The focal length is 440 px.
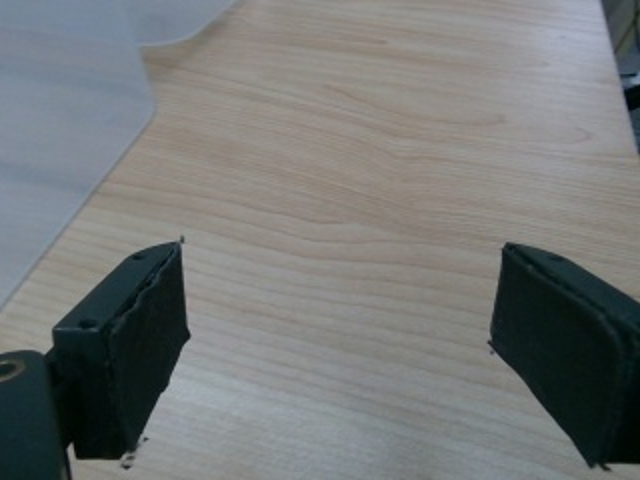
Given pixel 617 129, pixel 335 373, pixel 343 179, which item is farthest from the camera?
pixel 617 129

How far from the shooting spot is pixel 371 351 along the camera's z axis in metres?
0.152

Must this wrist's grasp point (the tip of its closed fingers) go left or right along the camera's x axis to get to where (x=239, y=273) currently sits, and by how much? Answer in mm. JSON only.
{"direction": "left", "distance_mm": 36}

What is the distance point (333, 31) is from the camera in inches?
11.38

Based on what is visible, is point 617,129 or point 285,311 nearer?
point 285,311

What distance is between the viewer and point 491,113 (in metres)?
0.237

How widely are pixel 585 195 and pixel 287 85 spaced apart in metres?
0.162

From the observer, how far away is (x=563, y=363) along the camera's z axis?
7.8 centimetres

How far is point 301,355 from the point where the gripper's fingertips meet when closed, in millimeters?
52

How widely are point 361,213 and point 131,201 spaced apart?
103 millimetres

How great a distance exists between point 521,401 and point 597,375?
8.1 cm

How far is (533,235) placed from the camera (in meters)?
0.186

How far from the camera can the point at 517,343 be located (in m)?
0.091

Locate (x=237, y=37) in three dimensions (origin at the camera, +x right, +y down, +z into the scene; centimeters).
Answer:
(-5.5, -13.3, 28.2)

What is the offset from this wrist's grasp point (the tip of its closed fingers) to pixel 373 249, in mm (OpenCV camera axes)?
(18, -3, 66)

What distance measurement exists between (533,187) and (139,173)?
18.4 cm

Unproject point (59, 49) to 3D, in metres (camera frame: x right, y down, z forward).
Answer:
(-0.100, -0.073, 0.161)

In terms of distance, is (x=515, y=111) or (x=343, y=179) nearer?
(x=343, y=179)

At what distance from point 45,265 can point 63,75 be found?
7.6cm

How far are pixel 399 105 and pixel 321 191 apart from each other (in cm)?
7.9

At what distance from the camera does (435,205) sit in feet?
0.639

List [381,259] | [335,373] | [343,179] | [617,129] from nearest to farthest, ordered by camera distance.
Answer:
[335,373]
[381,259]
[343,179]
[617,129]

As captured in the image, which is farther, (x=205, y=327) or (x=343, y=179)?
(x=343, y=179)

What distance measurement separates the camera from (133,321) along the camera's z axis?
0.070 meters

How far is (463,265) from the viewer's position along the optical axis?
176 mm

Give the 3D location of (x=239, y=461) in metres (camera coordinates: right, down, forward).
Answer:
(-0.024, 0.066, 0.129)

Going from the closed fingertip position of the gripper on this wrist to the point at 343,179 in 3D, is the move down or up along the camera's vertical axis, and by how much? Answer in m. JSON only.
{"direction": "up", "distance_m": 0.035}
